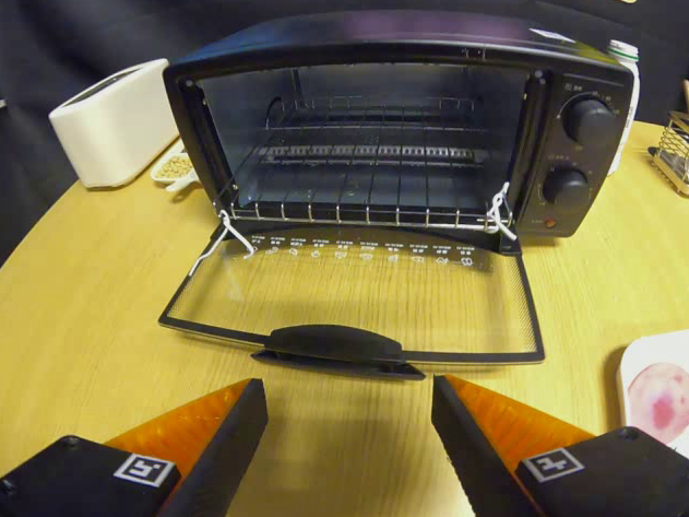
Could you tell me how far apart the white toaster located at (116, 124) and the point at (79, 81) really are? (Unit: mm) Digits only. 347
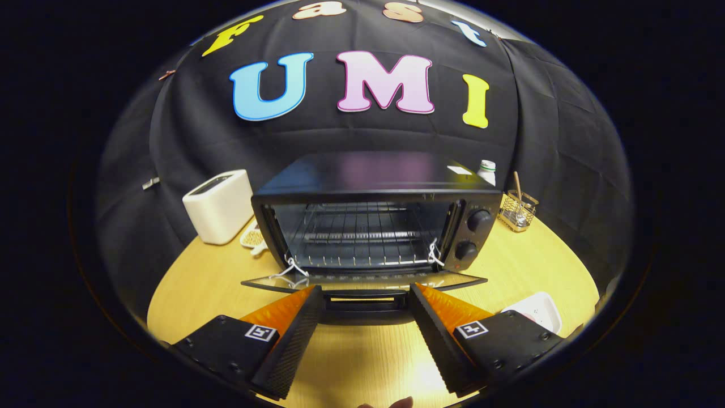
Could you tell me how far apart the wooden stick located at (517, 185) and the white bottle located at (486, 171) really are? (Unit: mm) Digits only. 187
